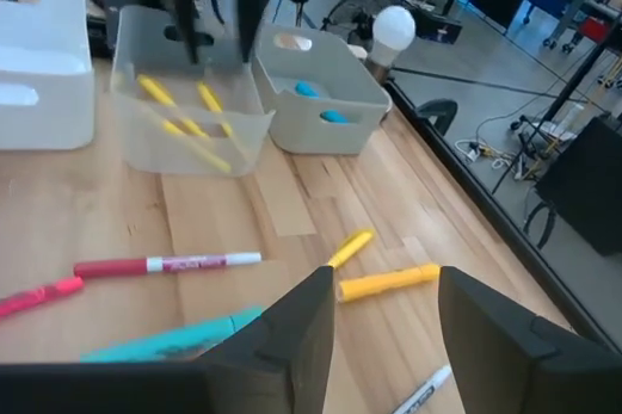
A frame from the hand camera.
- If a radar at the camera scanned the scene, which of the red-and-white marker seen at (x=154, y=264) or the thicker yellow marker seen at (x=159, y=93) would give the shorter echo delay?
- the red-and-white marker
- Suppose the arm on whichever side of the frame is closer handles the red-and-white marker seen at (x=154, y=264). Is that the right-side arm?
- no
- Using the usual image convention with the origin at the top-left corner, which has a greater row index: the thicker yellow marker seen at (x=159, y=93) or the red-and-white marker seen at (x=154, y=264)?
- the red-and-white marker
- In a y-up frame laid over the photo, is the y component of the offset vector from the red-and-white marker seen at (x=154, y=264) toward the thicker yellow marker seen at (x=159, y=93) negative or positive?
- positive
